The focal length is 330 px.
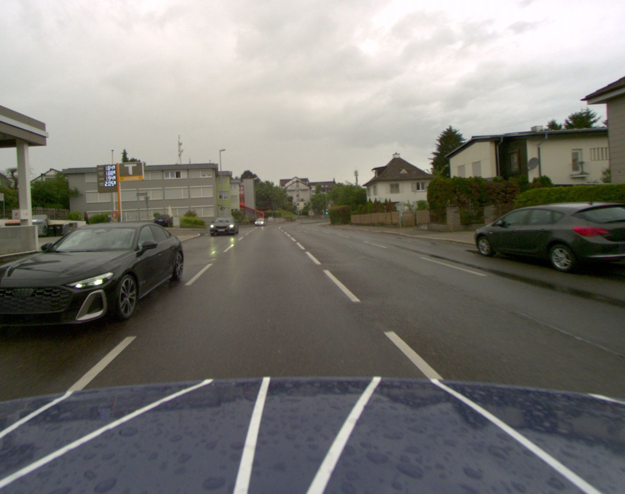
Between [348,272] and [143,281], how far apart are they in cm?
532

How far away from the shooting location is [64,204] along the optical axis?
1777 inches

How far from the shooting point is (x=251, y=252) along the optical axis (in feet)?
44.4

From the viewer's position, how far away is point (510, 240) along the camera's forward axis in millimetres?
9638

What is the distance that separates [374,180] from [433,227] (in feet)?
95.8

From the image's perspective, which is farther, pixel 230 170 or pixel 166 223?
pixel 230 170

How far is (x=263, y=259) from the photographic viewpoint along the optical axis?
11.2 m

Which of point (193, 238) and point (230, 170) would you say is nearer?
point (193, 238)

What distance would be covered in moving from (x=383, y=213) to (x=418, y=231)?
8.88 m

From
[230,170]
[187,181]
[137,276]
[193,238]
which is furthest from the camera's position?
[230,170]

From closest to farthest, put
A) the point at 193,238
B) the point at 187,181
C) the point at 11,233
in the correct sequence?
the point at 11,233
the point at 193,238
the point at 187,181

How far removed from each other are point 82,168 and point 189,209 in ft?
56.8

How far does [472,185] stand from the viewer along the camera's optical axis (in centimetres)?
2108

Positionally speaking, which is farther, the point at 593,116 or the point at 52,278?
the point at 593,116

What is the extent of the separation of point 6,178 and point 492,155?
197ft

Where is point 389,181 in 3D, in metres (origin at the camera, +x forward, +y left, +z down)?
(48.95, -10.75, -9.69)

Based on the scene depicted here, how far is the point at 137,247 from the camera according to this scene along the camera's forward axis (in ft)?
18.0

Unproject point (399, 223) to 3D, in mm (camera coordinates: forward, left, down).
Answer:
(26984, -6581, -1976)

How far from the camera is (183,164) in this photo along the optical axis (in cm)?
4923

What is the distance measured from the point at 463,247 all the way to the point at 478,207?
7.93 meters

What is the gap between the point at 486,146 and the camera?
102ft

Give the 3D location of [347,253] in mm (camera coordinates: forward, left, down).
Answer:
(12817, -1192, 205)

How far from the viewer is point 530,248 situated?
893cm
